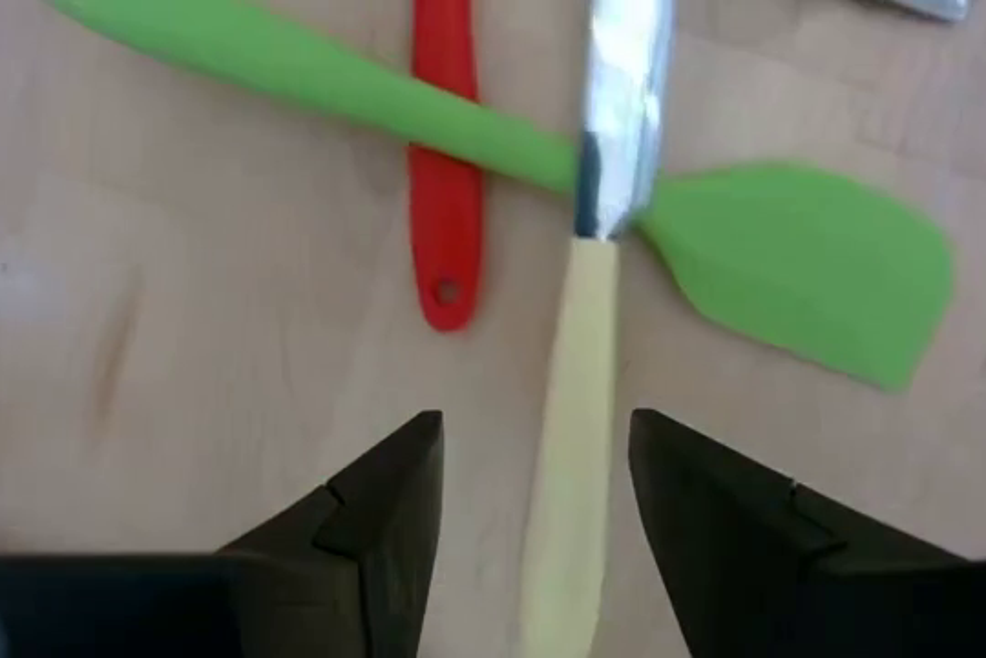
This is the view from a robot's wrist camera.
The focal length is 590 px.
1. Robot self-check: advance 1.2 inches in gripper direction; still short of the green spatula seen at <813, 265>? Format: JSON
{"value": true}
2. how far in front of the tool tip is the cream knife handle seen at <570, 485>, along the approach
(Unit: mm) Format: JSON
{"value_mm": 36}
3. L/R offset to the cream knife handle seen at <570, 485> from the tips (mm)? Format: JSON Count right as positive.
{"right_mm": 14}
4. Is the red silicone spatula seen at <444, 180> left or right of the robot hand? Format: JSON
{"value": "left"}
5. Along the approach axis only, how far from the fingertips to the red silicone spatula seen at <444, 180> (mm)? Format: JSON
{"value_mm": 47}
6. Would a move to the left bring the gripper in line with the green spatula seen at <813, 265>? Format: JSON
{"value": false}
